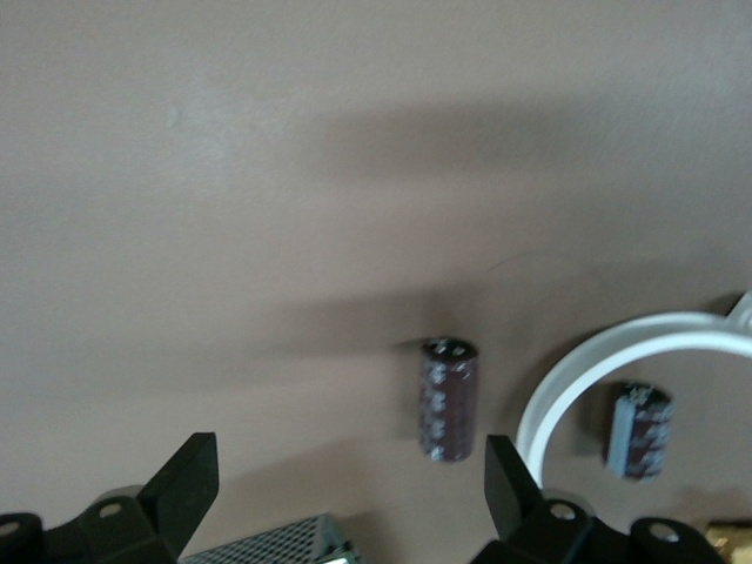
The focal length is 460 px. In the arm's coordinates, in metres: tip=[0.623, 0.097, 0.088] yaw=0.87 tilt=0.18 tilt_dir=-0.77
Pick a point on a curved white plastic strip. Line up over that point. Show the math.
Curved white plastic strip: at (630, 341)
Where the gripper would land: (363, 353)
Error right in the picture ≈ 0.140 m
Error up in the picture ≈ 0.012 m
Picture right, in the arm's axes = (cos(yaw), sin(yaw)) = (cos(0.87), sin(0.87)) = (0.645, 0.764)
Picture up, in the arm's axes = (-sin(yaw), cos(yaw)) = (-0.764, 0.645)
Move = error right * picture right + error up * picture up = 0.140 * (0.645, 0.764) + 0.012 * (-0.764, 0.645) = (0.081, 0.115) m
New position = tip + move = (0.623, 0.097) + (0.081, 0.115) = (0.704, 0.212) m
Distance to move = sqrt(0.081^2 + 0.115^2) = 0.141 m
Already lined up (within 0.02 m)? 0.141 >= 0.02, so no
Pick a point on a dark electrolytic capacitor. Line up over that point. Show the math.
Dark electrolytic capacitor: at (450, 358)
Where the gripper would land: (363, 353)
Error right in the picture ≈ 0.046 m
Error up in the picture ≈ 0.007 m
Picture right, in the arm's axes = (cos(yaw), sin(yaw)) = (cos(0.87), sin(0.87)) = (0.645, 0.764)
Picture up, in the arm's axes = (-sin(yaw), cos(yaw)) = (-0.764, 0.645)
Move = error right * picture right + error up * picture up = 0.046 * (0.645, 0.764) + 0.007 * (-0.764, 0.645) = (0.024, 0.040) m
New position = tip + move = (0.623, 0.097) + (0.024, 0.040) = (0.647, 0.137) m
Distance to move = sqrt(0.024^2 + 0.040^2) = 0.047 m
Already lined up (within 0.02 m)? 0.047 >= 0.02, so no
